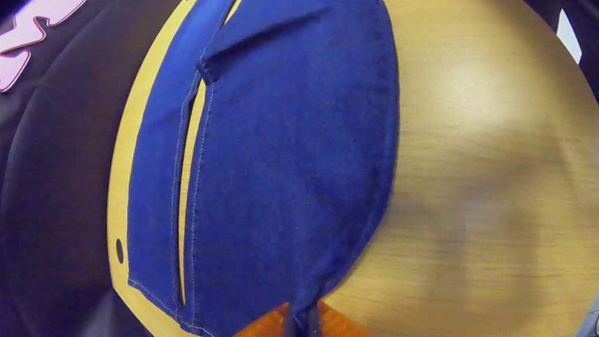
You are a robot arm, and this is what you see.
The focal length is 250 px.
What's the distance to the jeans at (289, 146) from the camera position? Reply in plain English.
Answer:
The depth is 155 millimetres.
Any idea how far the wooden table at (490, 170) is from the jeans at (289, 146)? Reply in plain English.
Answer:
Looks like 116 millimetres.
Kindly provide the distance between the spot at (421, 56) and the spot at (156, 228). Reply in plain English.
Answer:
About 312 millimetres.
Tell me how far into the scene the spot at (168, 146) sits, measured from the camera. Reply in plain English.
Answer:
Estimated at 261 millimetres.
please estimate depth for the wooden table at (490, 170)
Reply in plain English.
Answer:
The camera is 91 millimetres from the wooden table at (490, 170).
